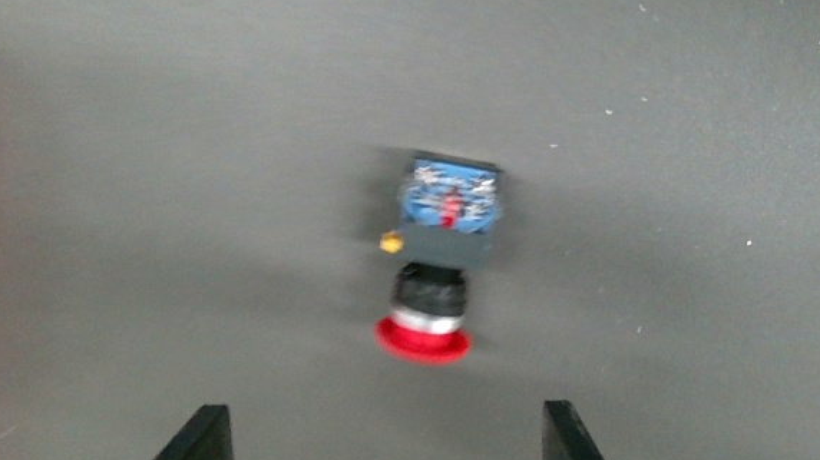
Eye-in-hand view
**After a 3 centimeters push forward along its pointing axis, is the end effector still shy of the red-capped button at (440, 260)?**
Yep

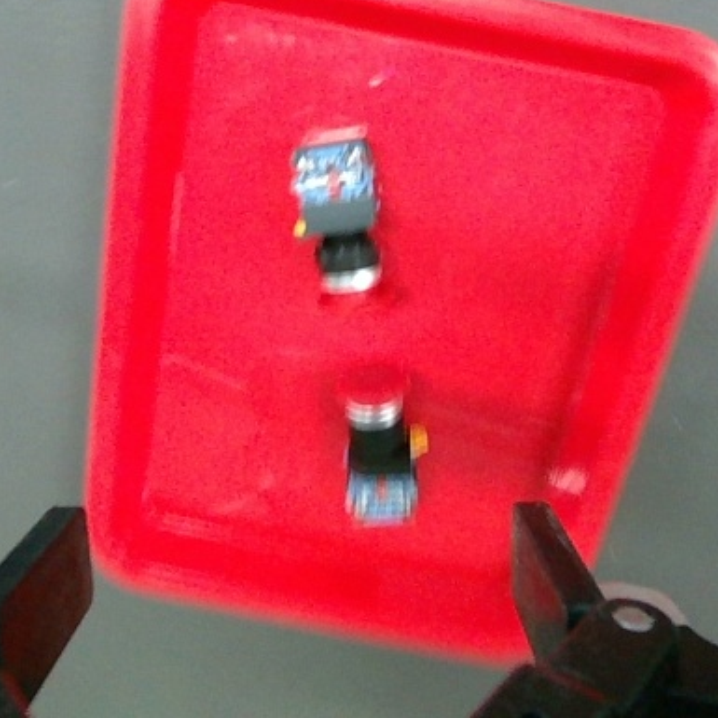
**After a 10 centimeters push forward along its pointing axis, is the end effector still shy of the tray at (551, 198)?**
Yep

